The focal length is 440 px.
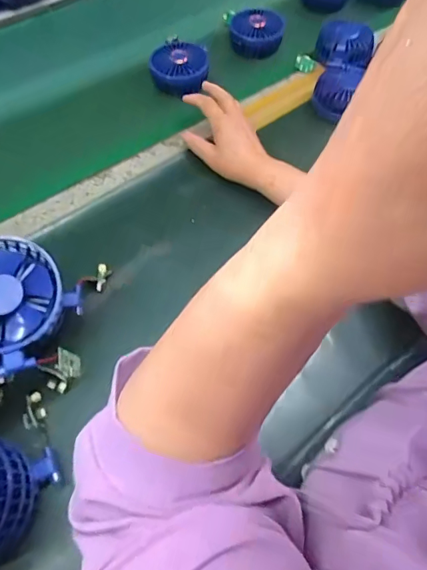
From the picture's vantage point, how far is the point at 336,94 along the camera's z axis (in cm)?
55.1

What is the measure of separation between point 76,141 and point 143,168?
20.8 cm

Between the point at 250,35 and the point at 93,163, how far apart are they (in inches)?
13.08

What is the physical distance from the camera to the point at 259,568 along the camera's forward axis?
20.7cm

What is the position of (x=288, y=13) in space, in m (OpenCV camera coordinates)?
(0.139, -0.503, 0.728)

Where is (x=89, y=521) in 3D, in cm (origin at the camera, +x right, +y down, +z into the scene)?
(-6.0, 10.9, 24.1)

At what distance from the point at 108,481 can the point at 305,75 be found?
0.60 m

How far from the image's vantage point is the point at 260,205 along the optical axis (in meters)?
0.52

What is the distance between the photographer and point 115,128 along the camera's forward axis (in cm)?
69.5

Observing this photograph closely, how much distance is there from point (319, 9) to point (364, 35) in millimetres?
183

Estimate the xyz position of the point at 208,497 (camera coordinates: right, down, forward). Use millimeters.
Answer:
(-2, 94, 229)

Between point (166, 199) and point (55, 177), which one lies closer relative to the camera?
point (166, 199)

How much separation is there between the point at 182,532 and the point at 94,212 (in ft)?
1.23

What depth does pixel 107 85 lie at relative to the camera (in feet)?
2.12

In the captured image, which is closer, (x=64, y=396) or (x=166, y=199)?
(x=64, y=396)

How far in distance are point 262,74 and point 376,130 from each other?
855 millimetres

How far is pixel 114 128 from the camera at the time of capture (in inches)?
27.33

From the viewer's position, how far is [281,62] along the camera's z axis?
0.81 m

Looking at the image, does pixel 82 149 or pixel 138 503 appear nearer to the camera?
pixel 138 503

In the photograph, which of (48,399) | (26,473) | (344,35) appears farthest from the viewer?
(344,35)

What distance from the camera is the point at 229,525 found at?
0.718ft

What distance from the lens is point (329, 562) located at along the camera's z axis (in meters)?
0.23

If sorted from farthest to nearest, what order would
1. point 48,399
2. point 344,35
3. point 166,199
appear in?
point 344,35 → point 166,199 → point 48,399
